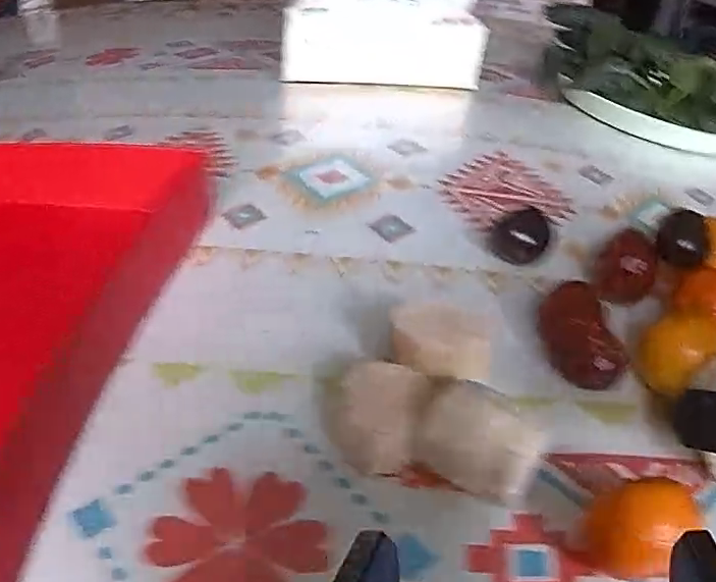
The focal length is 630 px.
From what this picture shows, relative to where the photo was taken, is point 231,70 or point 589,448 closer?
point 589,448

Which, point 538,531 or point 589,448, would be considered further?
point 589,448

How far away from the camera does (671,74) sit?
397 millimetres

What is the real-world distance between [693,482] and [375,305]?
135 mm

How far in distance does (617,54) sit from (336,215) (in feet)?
0.901

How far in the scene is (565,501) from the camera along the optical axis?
0.174 metres

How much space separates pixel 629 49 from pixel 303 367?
0.354 metres

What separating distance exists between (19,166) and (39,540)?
0.203 meters

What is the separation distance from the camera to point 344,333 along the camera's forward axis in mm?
231

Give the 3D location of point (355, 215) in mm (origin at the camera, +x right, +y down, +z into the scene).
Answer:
(-2, -35, 296)

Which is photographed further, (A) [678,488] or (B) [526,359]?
(B) [526,359]

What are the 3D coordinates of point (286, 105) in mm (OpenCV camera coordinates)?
(-52, -122, 404)

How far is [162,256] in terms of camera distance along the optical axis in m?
0.243

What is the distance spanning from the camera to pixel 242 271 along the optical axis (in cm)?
26.0

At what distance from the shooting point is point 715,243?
0.798 ft

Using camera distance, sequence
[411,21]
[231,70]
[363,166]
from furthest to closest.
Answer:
[231,70] → [411,21] → [363,166]

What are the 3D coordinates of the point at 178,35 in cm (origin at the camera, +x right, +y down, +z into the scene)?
(-18.1, -24.0, 54.4)

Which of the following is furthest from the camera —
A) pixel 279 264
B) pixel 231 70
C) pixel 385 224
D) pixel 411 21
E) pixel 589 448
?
pixel 231 70

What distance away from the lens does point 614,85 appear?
0.400 meters

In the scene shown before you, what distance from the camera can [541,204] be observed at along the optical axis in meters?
0.317

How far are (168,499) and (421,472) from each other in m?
0.078

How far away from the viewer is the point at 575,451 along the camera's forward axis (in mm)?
189

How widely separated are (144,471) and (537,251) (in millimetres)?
177
